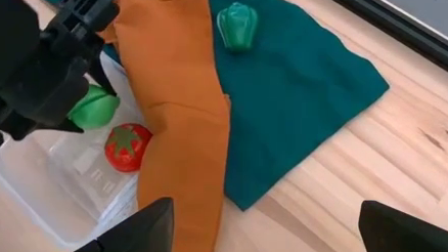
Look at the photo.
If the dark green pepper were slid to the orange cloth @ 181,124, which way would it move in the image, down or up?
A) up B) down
B
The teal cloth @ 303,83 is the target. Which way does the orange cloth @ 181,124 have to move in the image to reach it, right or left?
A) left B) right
B
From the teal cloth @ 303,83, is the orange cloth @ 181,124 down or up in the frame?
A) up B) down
B
